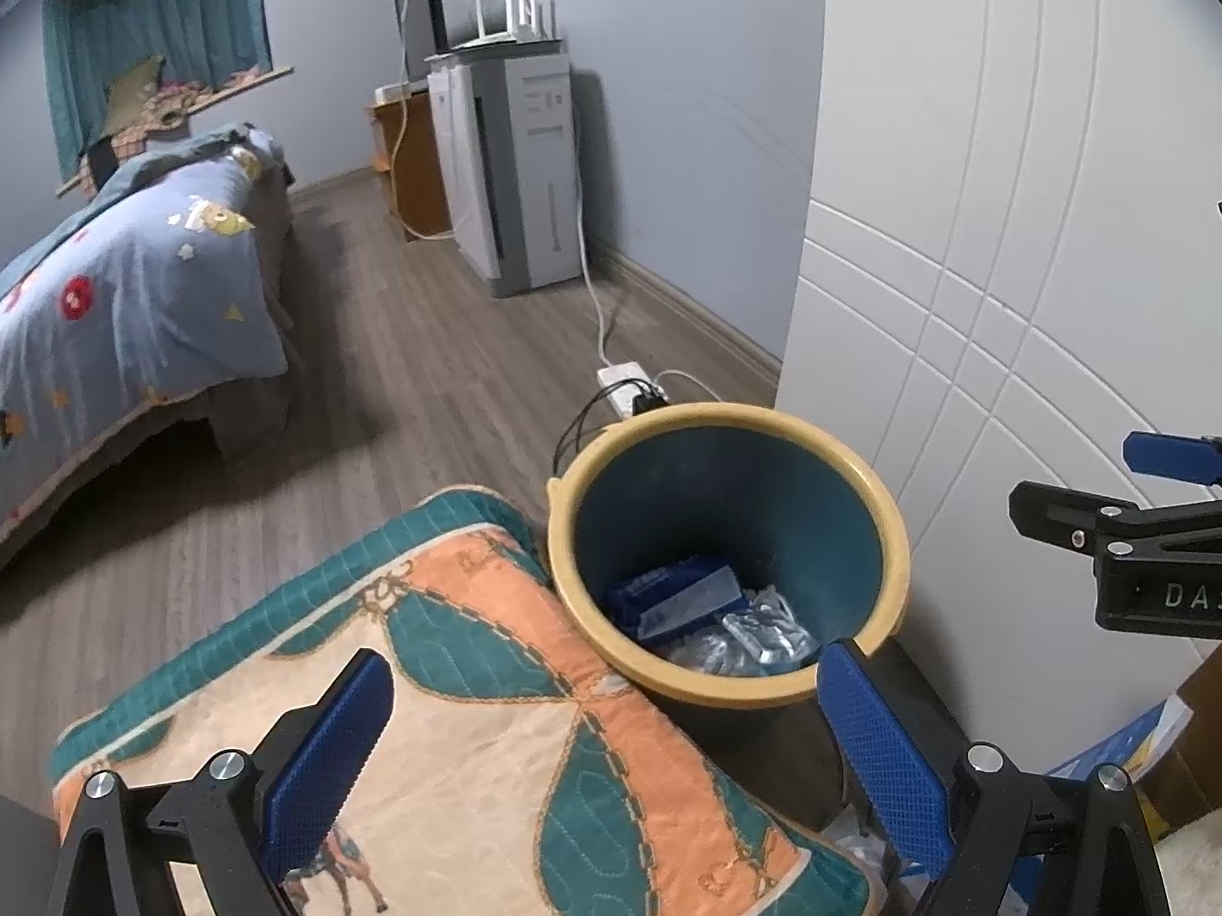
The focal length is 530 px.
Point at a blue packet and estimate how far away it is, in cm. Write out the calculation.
Location: (676, 600)
Edges: (659, 568), (688, 633)
Size in pixels = √((688 - 659)² + (633 - 568)²) = 71 px
Real size ≈ 7.0 cm
Distance from the camera = focal length × real size / size in pixels = 530 × 7.0 / 71 = 52.3 cm
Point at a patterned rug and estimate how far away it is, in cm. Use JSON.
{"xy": [537, 868], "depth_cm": 23.8}
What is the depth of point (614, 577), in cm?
50.2
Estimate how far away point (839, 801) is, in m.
0.440
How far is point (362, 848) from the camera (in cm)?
24.5
